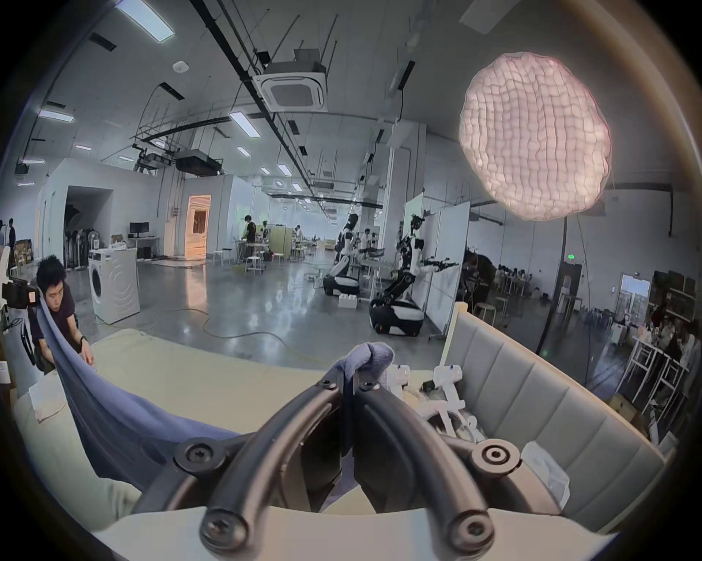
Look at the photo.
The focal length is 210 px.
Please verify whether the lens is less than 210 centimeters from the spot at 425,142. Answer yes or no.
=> no
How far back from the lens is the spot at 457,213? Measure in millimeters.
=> Roughly 2440 millimeters.
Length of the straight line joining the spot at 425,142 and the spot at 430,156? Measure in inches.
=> Roughly 29.2 inches in a straight line.
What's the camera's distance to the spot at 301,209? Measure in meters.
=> It's roughly 6.747 meters from the lens.
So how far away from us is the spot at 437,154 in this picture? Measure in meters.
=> Depth: 5.769 meters.
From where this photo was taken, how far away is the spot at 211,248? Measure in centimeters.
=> The camera is 580.1 centimeters from the spot at 211,248.
